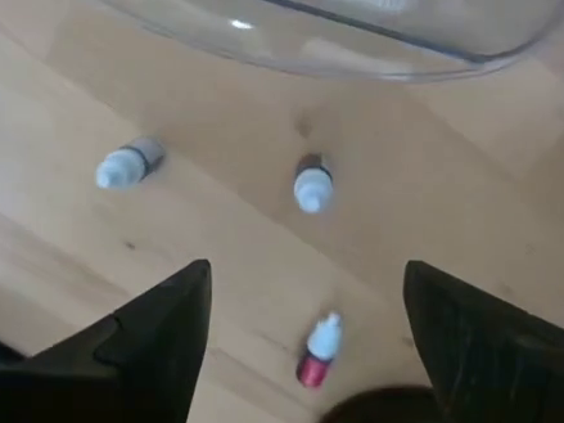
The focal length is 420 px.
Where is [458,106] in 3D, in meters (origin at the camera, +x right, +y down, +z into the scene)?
(0.083, -0.050, 0.194)

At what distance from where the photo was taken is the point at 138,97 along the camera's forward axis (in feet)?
0.672

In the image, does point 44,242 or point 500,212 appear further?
point 44,242

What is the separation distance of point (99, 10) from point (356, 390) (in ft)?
0.841

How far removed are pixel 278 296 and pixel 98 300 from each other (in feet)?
0.367

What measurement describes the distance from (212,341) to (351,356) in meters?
0.086

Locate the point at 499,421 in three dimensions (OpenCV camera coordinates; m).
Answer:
(0.037, 0.036, 0.071)

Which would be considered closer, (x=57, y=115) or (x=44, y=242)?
(x=57, y=115)

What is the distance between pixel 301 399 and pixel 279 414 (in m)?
0.021

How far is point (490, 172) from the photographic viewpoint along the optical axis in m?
0.205

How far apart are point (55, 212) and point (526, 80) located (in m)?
0.252

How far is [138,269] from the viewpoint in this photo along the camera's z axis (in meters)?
0.243

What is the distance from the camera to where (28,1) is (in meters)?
0.191

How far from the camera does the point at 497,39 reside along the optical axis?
0.597ft

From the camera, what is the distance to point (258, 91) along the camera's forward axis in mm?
199

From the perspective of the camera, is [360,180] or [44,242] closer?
[360,180]

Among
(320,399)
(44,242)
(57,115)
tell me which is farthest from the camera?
(320,399)

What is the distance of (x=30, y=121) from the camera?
0.701 feet

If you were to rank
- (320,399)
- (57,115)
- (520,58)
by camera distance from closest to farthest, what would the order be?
(520,58)
(57,115)
(320,399)

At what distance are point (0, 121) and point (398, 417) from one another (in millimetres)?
279

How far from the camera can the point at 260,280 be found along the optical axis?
239 millimetres

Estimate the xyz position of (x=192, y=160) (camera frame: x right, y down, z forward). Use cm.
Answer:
(-4.7, -2.7, 21.5)

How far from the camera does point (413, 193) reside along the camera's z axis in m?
0.212
